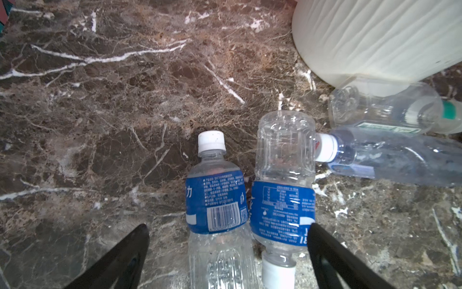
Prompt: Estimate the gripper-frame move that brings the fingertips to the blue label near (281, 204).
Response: The fingertips will meet the blue label near (281, 204) after a gripper-frame move of 5.1cm to the right, 2.6cm down and 4.4cm forward.

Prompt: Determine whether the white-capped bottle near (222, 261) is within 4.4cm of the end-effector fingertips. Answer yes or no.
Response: no

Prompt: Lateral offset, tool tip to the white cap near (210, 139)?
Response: Best guess: 1.5cm to the left.

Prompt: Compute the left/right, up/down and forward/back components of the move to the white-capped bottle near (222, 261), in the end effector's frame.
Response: The gripper should go 0.2cm to the left, 5.8cm down and 1.7cm forward.

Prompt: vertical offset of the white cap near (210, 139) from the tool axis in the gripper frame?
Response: I'd say 1.0cm up.

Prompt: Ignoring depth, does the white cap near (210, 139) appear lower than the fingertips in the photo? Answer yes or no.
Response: No.

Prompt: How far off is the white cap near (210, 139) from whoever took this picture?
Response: Looks like 17.4cm.

